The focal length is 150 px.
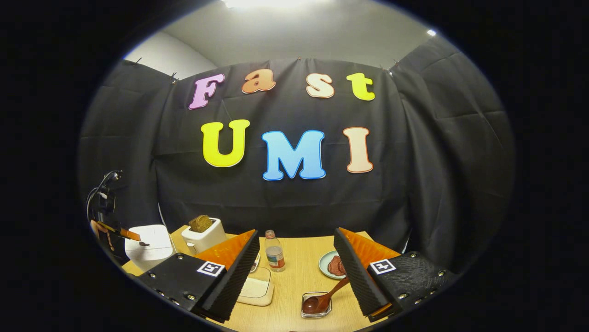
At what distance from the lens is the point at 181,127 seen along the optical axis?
733 mm

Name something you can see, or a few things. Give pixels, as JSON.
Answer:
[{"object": "holder", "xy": [317, 308]}, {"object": "cooker", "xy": [148, 240]}]

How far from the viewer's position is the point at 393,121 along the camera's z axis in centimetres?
80.3

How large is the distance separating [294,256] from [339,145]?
700 mm

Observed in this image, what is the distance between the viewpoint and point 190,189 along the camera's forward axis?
2.596ft

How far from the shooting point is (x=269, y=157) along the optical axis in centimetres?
81.6

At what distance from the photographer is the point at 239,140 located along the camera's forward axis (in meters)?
0.808

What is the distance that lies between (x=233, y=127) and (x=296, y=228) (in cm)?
77.4

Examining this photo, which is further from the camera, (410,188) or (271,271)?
(410,188)

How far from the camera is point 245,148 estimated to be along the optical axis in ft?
2.684

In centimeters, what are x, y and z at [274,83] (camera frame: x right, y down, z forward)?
(-14.1, -64.5, 82.9)

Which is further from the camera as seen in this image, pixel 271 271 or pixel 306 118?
pixel 306 118

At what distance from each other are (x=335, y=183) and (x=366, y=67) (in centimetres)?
114.7

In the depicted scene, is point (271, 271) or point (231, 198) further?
point (231, 198)

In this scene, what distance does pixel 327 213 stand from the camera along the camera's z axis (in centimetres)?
79.8

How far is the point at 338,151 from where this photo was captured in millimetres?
818

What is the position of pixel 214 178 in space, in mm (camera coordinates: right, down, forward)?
(-493, 63, 806)

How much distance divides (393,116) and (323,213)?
2.878 ft
